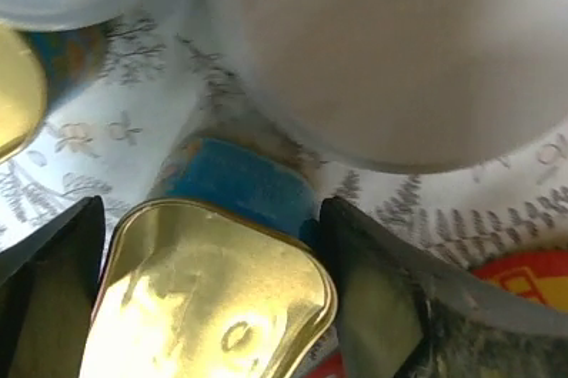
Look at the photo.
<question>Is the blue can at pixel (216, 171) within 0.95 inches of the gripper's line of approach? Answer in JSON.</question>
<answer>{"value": true}</answer>
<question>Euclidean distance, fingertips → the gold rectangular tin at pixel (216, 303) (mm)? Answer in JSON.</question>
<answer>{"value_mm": 27}</answer>
